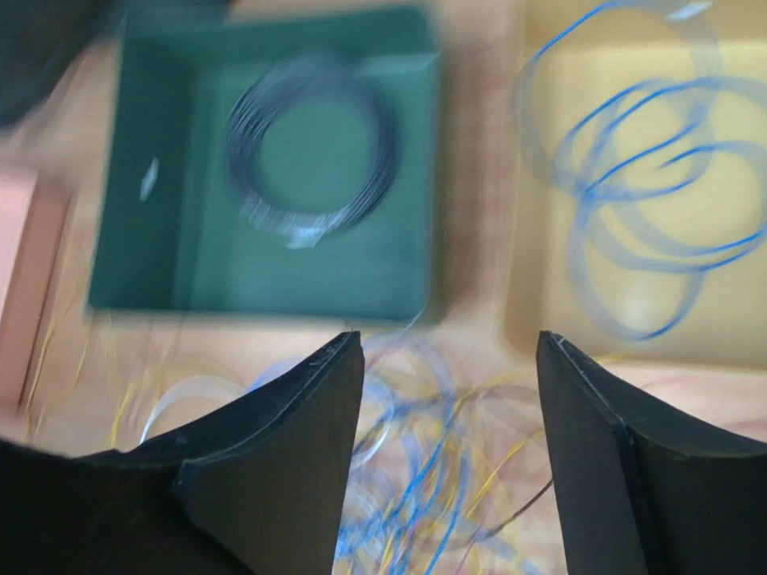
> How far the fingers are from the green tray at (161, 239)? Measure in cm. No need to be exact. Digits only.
27
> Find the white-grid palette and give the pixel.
Not in this picture.
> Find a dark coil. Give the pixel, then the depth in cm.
(311, 150), 35 cm
